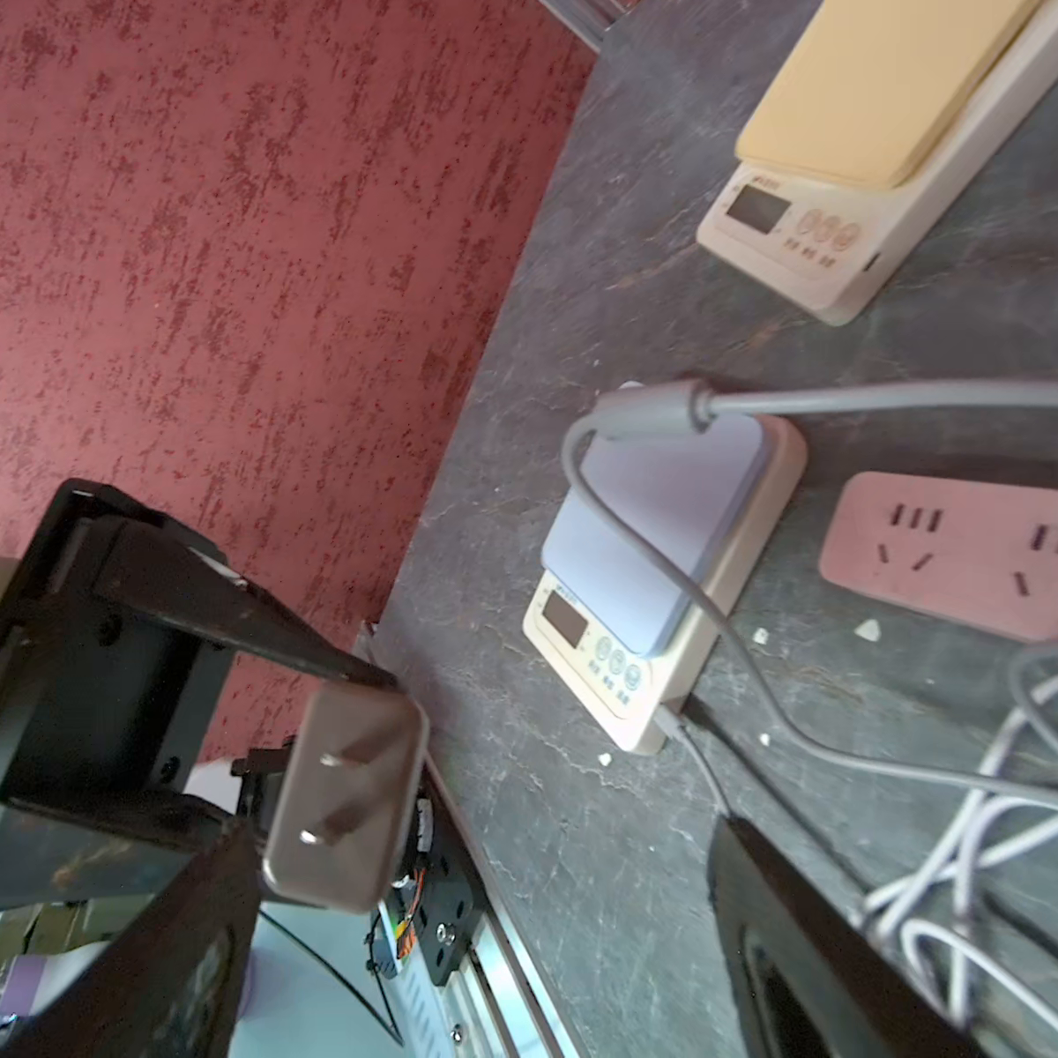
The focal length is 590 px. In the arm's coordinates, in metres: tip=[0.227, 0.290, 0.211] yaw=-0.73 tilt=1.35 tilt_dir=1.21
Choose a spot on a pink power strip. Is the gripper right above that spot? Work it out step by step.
Pink power strip: at (965, 553)
Going straight down, the gripper lands at: (1049, 943)
Error right in the picture ≈ 0.037 m (measured parallel to the ground, though from here the point appears left of the landing spot)
Error up in the picture ≈ 0.098 m
Picture right, in the arm's axes = (cos(yaw), sin(yaw)) = (cos(-0.73), sin(-0.73)) = (0.745, -0.667)
Picture up, in the arm's axes = (-sin(yaw), cos(yaw)) = (0.667, 0.745)
Move = error right × picture right + error up × picture up = 0.037 × (0.745, -0.667) + 0.098 × (0.667, 0.745) = (0.093, 0.048) m
Target = tip + move = (0.227, 0.290) + (0.093, 0.048) = (0.320, 0.338) m
Distance to move = √(0.093² + 0.048²) = 0.105 m
Lined up (within 0.02 m)? 0.105 ≥ 0.02, so no
